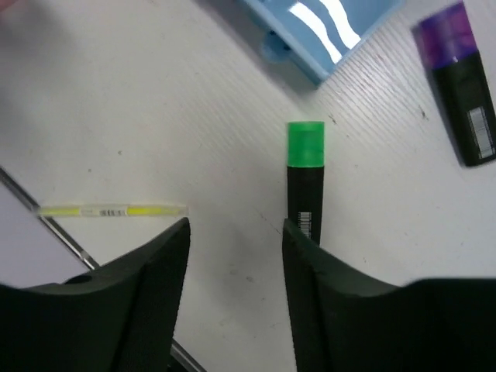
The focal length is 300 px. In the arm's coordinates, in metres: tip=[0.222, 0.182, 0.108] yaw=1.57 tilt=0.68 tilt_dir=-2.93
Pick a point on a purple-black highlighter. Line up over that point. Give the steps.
Purple-black highlighter: pixel (463, 116)
Where the gripper would land: (261, 183)
Error right in the picture: about 0.135 m
Error up in the picture: about 0.054 m
Picture right, in the arm's axes = (cos(yaw), sin(yaw)) = (cos(1.57), sin(1.57)) = (0.001, 1.000)
Picture up, in the arm's axes = (-sin(yaw), cos(yaw)) = (-1.000, 0.001)
Move = error right * picture right + error up * picture up = 0.135 * (0.001, 1.000) + 0.054 * (-1.000, 0.001) = (-0.054, 0.135) m
Target = tip + move = (0.222, 0.182) + (-0.054, 0.135) = (0.168, 0.317) m
Distance to move = sqrt((-0.054)^2 + 0.135^2) = 0.145 m
Already lined up (within 0.02 m)? 0.145 >= 0.02, so no
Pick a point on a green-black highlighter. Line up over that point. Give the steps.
Green-black highlighter: pixel (304, 182)
Where the gripper would land: (261, 183)
Error right in the picture: about 0.033 m
Error up in the picture: about 0.006 m
Picture right, in the arm's axes = (cos(yaw), sin(yaw)) = (cos(1.57), sin(1.57)) = (0.001, 1.000)
Picture up, in the arm's axes = (-sin(yaw), cos(yaw)) = (-1.000, 0.001)
Move = error right * picture right + error up * picture up = 0.033 * (0.001, 1.000) + 0.006 * (-1.000, 0.001) = (-0.006, 0.033) m
Target = tip + move = (0.222, 0.182) + (-0.006, 0.033) = (0.216, 0.215) m
Distance to move = sqrt((-0.006)^2 + 0.033^2) = 0.034 m
Already lined up (within 0.02 m)? 0.034 >= 0.02, so no
